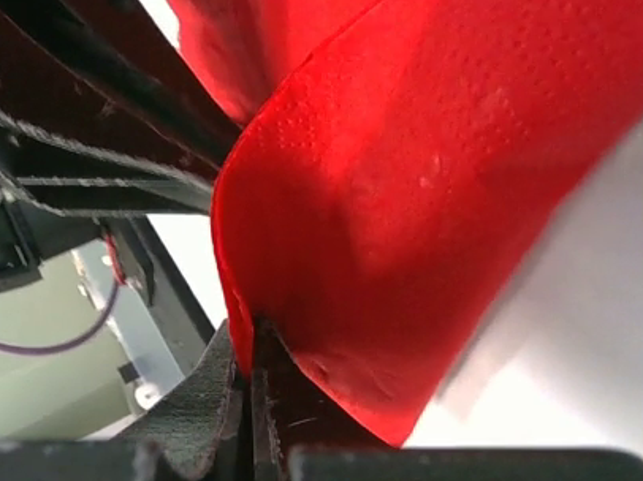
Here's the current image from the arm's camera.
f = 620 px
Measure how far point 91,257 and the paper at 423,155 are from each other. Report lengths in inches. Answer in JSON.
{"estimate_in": 30.9}
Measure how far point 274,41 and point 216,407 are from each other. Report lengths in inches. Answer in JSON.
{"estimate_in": 4.2}
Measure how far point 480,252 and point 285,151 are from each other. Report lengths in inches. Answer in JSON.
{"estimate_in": 1.8}
